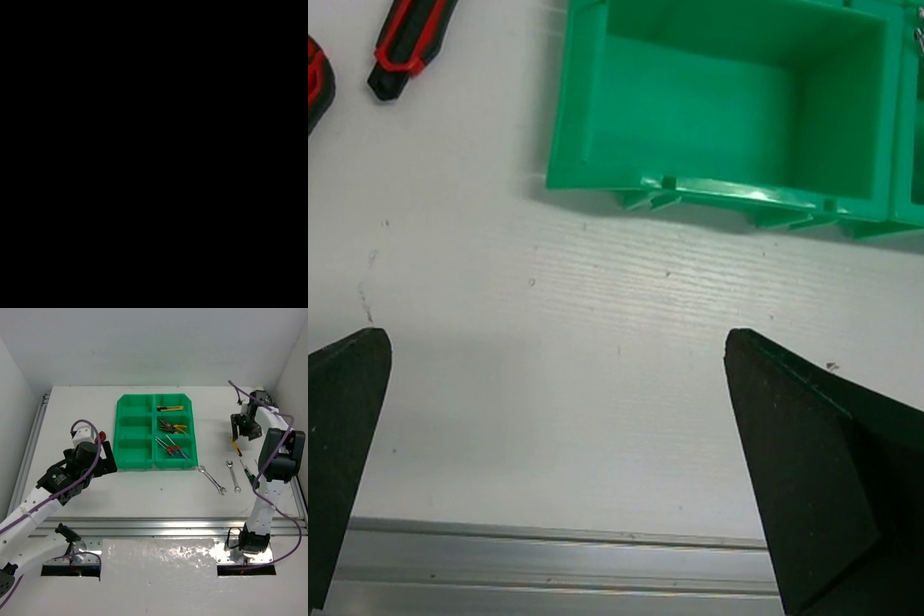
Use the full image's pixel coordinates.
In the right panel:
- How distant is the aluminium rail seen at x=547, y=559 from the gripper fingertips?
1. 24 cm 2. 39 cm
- 1.
